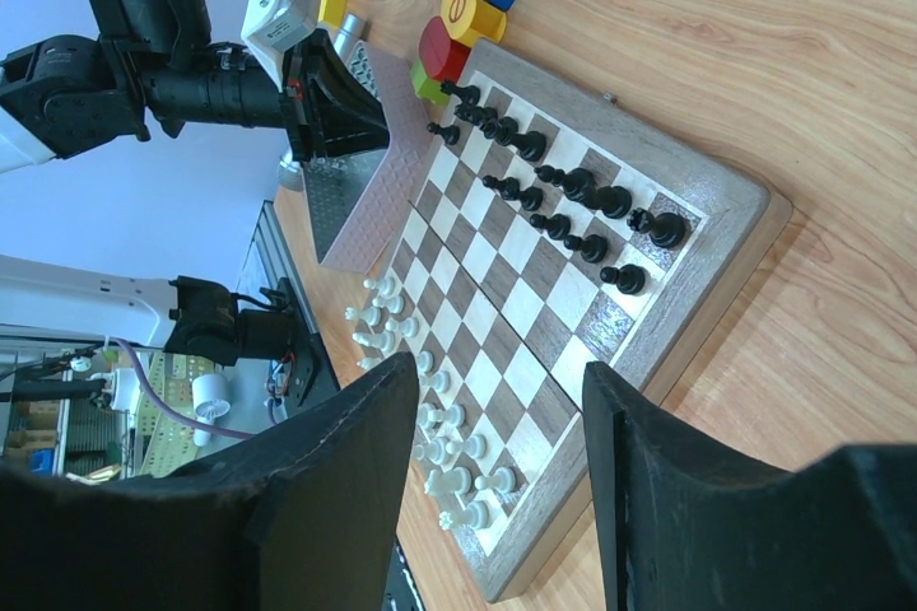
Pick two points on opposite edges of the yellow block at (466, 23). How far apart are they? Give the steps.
True size ≈ 5.0 cm
Endpoints: (445, 23), (506, 23)
Size in the image = 506 - 445 = 61 px
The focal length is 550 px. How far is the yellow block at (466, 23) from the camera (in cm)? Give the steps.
Distance from the camera = focal length · true size / size in the image = 550 · 5.0 / 61 = 45.1 cm
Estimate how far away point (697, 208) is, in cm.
25.8
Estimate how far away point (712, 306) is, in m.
0.257
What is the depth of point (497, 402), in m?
0.351
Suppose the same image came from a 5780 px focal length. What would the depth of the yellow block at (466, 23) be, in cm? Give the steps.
Distance from the camera = focal length · true size / size in the image = 5780 · 5.0 / 61 = 473.8 cm
